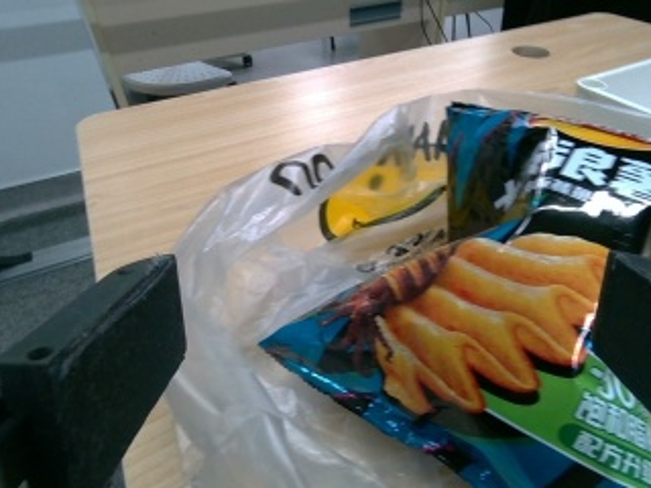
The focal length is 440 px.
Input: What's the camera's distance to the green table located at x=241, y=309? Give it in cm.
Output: Can't see any green table.
